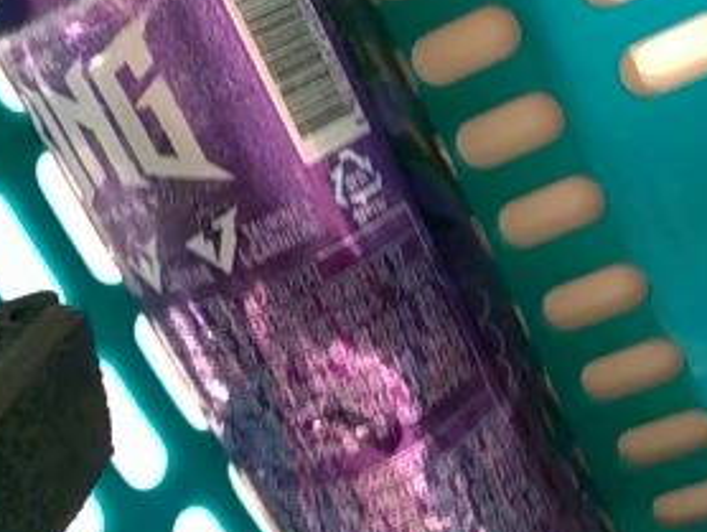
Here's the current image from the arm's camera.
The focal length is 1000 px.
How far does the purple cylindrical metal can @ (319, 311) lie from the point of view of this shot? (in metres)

0.150

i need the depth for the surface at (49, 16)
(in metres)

0.143

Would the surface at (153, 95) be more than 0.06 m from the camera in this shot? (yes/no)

yes

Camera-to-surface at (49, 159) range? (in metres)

0.186

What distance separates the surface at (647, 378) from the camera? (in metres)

0.197

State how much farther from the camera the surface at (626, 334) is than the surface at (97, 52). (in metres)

0.052

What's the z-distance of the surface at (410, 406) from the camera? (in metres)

0.156

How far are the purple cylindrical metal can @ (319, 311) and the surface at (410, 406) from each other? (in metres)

0.021

